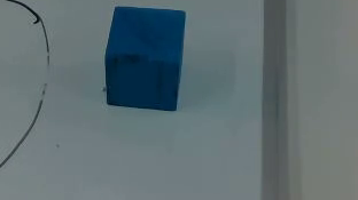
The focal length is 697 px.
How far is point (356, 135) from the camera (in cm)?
46.3
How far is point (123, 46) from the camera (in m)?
0.448
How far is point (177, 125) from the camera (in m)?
0.469
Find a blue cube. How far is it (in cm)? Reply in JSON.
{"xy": [145, 56], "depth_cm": 44.2}
